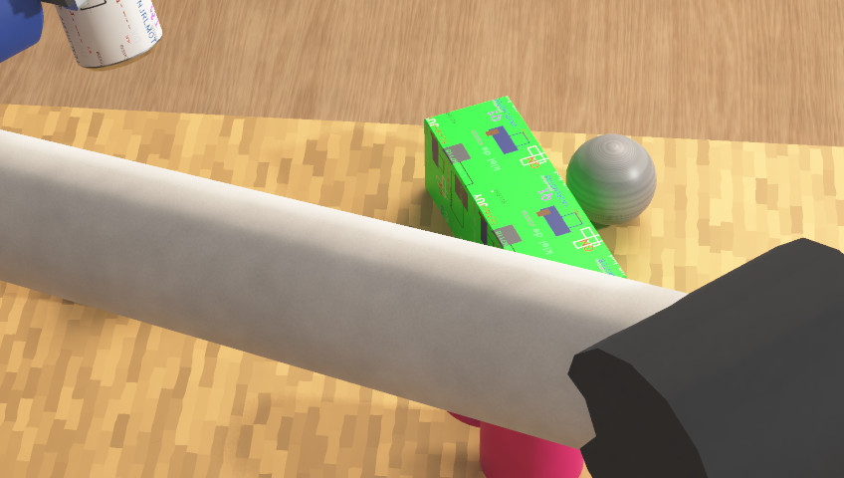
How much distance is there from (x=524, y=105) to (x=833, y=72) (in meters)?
0.41

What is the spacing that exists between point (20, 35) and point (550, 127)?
1.57 metres

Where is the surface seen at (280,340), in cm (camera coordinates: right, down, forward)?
(-5.8, 4.1, 87.2)

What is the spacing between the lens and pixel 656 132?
8.807 ft

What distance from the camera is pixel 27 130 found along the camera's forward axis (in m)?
1.65

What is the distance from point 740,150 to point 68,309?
1.713 ft

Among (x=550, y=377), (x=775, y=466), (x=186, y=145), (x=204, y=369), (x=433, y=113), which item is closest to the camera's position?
(x=775, y=466)

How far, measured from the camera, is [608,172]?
152.5cm

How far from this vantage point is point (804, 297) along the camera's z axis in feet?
2.51

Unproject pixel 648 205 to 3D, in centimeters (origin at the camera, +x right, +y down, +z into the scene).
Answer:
(16.6, -2.4, 155.4)

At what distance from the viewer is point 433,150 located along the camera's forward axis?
155.4cm

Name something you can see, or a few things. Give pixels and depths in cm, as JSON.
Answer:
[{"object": "ball", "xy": [611, 178], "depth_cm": 152.5}]

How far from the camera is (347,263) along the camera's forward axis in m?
0.85

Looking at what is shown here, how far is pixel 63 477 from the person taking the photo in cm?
141.2

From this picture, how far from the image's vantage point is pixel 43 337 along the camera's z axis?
1501 mm

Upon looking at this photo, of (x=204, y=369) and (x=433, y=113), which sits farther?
(x=433, y=113)

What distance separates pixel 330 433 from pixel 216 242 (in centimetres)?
56.5

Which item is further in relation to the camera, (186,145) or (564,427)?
(186,145)
